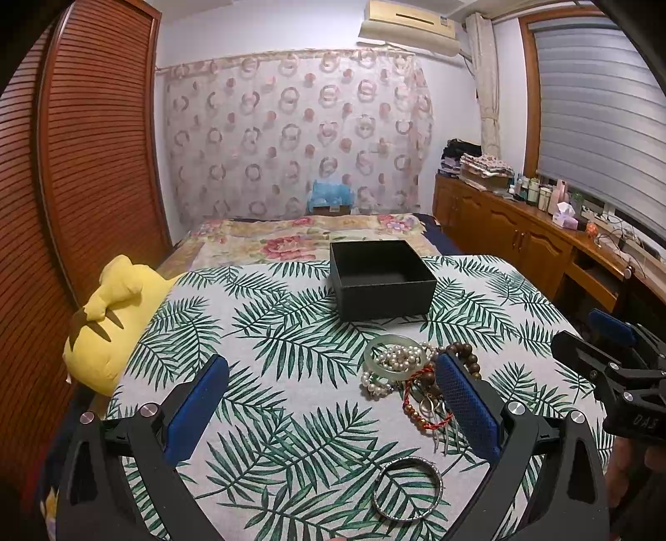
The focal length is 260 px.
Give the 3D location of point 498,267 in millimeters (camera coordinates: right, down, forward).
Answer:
(351, -34, 460)

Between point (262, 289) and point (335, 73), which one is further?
point (335, 73)

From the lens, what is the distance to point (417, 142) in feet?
6.262

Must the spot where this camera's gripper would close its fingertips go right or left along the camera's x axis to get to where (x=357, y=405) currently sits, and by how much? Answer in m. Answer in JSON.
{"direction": "right", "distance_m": 0.025}

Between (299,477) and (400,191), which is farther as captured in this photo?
(400,191)

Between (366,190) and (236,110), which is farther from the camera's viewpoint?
(366,190)

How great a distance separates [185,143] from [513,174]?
2646 millimetres

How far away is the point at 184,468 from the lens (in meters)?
0.156

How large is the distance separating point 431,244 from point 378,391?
117.7cm

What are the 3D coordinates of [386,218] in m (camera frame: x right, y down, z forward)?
(0.336, -0.405, 1.539)

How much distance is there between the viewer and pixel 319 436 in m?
0.202

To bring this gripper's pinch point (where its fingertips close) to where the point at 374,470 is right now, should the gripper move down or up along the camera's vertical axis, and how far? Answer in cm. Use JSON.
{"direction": "down", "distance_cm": 12.3}

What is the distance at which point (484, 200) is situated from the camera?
1.507 metres

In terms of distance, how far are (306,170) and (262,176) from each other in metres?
0.371

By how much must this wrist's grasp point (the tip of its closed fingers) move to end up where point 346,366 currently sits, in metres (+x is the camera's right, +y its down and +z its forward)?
(0.016, 0.057, 0.143)

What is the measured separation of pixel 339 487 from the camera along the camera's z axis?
159 millimetres

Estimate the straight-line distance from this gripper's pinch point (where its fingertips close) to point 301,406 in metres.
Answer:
0.134

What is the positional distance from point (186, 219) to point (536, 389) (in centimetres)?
252.6

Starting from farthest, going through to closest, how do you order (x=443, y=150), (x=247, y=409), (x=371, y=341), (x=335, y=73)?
(x=443, y=150) → (x=335, y=73) → (x=371, y=341) → (x=247, y=409)

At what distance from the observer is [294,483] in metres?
0.162

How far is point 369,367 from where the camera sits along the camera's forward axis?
0.259 m

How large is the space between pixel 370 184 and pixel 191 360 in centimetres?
212.3

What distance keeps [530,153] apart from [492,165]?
38.6 cm

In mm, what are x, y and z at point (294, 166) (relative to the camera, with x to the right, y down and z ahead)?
(-314, -974, 1962)

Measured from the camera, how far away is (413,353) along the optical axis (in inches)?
10.01

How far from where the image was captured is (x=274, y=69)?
148.0cm

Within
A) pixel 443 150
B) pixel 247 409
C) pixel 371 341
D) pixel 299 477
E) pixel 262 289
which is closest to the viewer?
pixel 299 477
